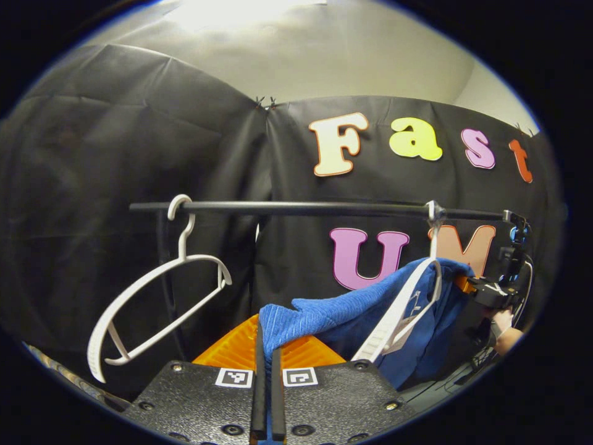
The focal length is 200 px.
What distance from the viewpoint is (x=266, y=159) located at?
3.080ft

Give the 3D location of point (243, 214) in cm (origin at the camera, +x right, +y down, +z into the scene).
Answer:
(-6.2, -1.0, 22.3)

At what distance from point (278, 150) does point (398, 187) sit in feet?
1.957

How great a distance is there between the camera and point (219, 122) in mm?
634

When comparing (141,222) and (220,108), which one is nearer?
(141,222)

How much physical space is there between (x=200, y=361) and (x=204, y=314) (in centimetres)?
64.5

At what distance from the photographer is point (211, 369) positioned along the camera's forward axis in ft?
0.184

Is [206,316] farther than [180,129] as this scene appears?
Yes

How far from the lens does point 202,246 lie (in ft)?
1.928

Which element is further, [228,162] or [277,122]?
[277,122]

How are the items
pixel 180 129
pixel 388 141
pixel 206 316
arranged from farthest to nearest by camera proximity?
pixel 388 141 > pixel 206 316 > pixel 180 129

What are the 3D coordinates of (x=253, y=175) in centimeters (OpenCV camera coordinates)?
(-18.9, -24.3, 85.0)

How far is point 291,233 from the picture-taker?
2.904 feet

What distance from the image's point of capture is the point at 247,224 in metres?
0.830

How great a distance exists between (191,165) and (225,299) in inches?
22.65

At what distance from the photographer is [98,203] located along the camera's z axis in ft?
0.848

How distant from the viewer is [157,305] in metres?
0.404

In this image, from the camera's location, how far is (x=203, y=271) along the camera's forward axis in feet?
1.918

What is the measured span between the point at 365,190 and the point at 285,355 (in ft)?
2.508

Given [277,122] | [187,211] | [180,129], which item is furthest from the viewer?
[277,122]

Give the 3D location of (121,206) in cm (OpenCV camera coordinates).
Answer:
(-39.5, -4.5, 31.8)

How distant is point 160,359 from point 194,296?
292mm

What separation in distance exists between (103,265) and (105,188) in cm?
19.8
